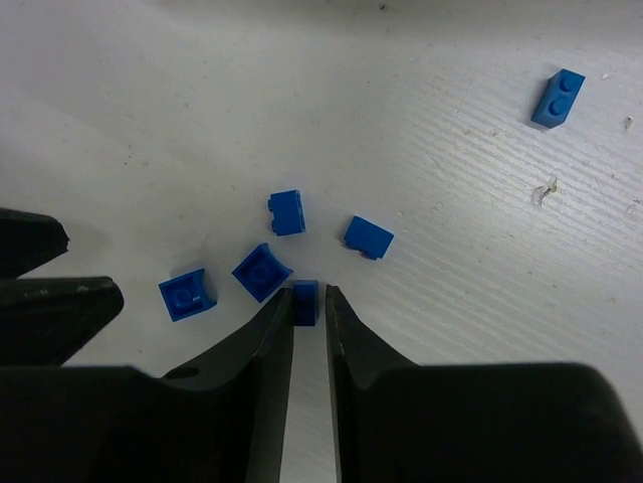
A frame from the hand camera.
Determine whether the spot at pixel (40,224) is located at a distance greater than 20 centimetres from the camera. (Y/N)

N.

What's the range from the camera to the spot at pixel (443,39)? Report lengths in centimetres. Round it. Spell it out.

Fourteen centimetres.

Looking at this photo, what's the depth of the spot at pixel (599,224)? Report lengths in centimetres. Round it. Spell it out.

Fourteen centimetres.

Relative to the camera, is the spot at pixel (80,133) nearer than the spot at pixel (352,323)? (Y/N)

N.

What's the depth to the spot at pixel (597,281)? Report lengths in centimetres. Round it. Spell it out.

Fourteen centimetres.

